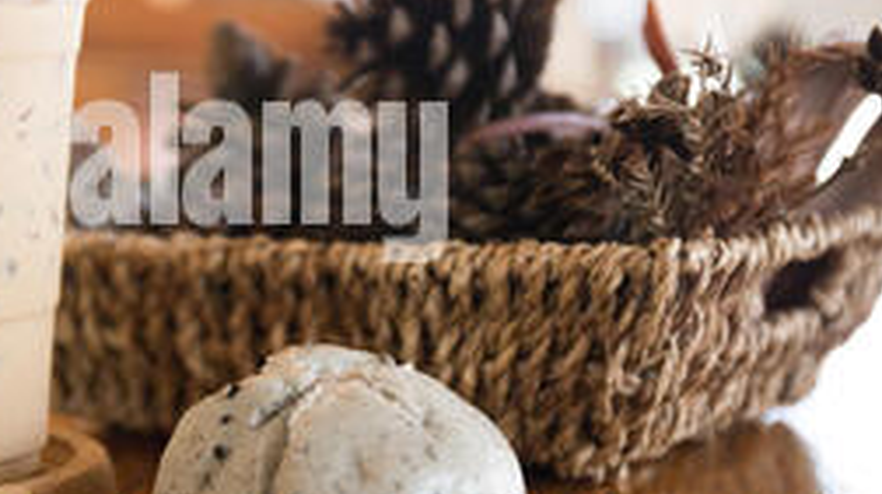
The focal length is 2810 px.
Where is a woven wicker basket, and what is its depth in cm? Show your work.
Location: (484, 324)
Opposite edges: (57, 331), (869, 310)
Span in pixels = √((869 − 57)² + (331 − 310)²) = 812 px
Real span ≈ 18.5 cm
Depth = focal length × real span ÷ span in pixels = 2810 × 18.5 ÷ 812 = 64.0 cm
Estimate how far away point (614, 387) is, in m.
0.623
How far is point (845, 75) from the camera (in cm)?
64.8
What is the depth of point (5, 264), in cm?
59.3
